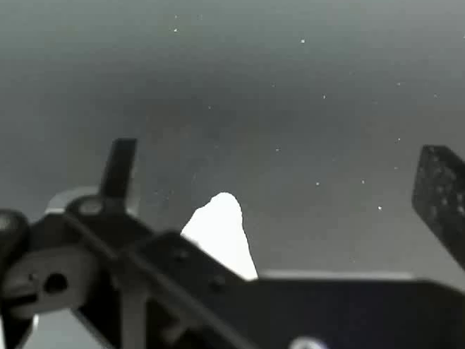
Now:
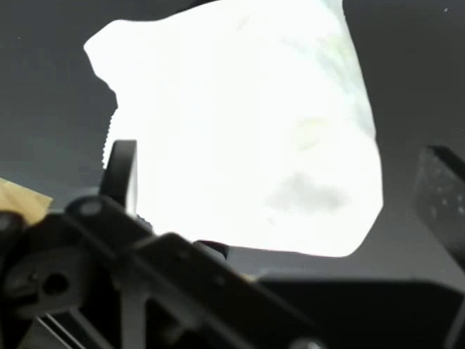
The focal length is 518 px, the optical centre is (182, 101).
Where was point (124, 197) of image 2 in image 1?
on the gripper
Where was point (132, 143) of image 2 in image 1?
on the gripper
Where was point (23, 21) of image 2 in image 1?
hidden
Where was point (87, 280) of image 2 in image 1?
on the gripper
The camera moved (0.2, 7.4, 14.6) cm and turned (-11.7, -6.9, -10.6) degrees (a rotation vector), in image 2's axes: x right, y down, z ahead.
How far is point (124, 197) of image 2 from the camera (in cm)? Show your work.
Match in image 1: it moves with the camera, so can't triangulate
Depth by eye ≈ 12.7 cm
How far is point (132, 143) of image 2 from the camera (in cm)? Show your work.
Match in image 1: it moves with the camera, so can't triangulate
Depth by eye ≈ 15.0 cm
